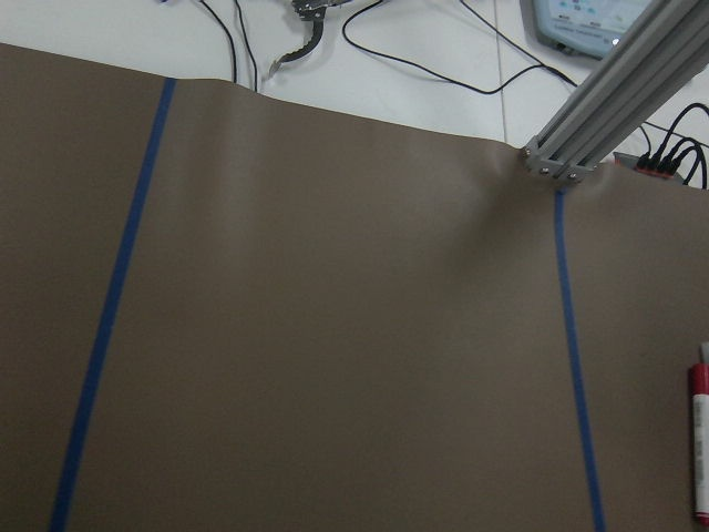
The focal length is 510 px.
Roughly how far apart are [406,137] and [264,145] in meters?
0.146

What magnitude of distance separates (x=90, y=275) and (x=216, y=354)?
0.118m

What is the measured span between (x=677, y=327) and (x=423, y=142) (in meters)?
0.314

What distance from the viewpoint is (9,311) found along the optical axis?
38.2 cm

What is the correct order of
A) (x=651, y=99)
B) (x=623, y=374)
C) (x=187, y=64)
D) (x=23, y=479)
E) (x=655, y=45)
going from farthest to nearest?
(x=187, y=64) → (x=623, y=374) → (x=651, y=99) → (x=655, y=45) → (x=23, y=479)

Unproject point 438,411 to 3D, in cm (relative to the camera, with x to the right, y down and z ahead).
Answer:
(6.9, 11.8, 42.4)

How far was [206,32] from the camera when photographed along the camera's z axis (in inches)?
26.02

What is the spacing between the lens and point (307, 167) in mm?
488

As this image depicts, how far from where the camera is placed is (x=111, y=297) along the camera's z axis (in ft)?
1.320

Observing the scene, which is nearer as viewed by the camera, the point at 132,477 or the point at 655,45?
the point at 132,477

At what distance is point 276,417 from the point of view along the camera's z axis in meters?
0.395

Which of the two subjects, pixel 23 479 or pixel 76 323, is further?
pixel 76 323

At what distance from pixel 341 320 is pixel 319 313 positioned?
0.065 feet

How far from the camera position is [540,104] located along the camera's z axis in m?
0.747

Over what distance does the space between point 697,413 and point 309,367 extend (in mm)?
358

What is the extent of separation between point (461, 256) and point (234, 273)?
0.211 meters

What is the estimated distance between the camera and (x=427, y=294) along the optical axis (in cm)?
46.5

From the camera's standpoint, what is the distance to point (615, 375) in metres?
0.474

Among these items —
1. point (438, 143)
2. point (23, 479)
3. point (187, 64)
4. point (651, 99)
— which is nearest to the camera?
point (23, 479)

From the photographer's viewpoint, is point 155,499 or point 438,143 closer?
point 155,499

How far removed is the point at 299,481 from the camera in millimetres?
381

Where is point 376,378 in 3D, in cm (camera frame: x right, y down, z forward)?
(1.8, 9.1, 42.4)

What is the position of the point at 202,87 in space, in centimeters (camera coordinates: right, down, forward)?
(-14.6, -17.3, 49.3)
